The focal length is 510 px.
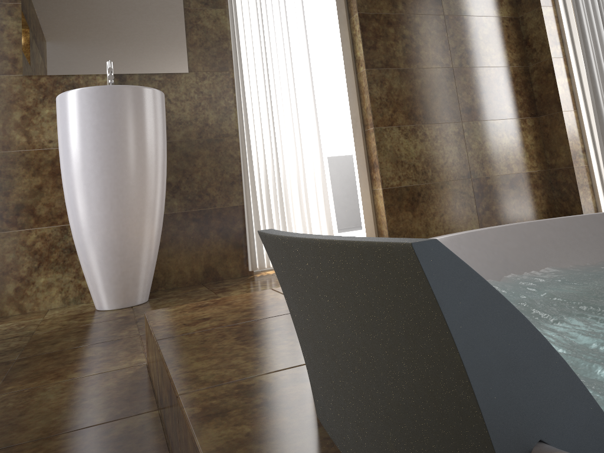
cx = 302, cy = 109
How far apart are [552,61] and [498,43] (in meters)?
0.36

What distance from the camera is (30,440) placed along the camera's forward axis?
2.90ft

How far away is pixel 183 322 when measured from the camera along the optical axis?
1.11 meters

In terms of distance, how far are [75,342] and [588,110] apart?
316 cm

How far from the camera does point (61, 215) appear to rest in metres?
2.34

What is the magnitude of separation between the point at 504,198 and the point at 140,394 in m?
2.70

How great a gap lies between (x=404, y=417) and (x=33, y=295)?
7.69 feet

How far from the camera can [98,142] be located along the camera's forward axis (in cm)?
205

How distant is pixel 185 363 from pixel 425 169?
7.99 ft

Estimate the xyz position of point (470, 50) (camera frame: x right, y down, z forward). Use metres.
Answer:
(1.12, -0.39, 3.37)

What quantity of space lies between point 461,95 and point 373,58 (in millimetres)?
652

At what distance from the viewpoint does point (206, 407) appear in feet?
2.04

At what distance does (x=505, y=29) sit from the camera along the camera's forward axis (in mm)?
3509

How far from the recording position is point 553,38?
3.37m

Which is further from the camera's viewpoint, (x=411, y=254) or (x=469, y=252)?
(x=469, y=252)

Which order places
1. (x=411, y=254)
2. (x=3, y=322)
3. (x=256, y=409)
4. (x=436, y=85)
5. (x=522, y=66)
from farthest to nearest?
1. (x=522, y=66)
2. (x=436, y=85)
3. (x=3, y=322)
4. (x=256, y=409)
5. (x=411, y=254)

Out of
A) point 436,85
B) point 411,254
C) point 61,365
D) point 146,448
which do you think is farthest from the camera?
point 436,85

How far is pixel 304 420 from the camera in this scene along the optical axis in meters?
0.56

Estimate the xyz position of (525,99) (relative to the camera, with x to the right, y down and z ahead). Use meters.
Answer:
(1.51, -0.07, 3.45)

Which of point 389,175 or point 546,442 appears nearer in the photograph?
point 546,442

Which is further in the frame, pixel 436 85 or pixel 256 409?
pixel 436 85

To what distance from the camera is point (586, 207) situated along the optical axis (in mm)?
3183

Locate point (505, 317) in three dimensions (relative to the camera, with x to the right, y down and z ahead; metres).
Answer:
(0.12, 0.12, 0.30)
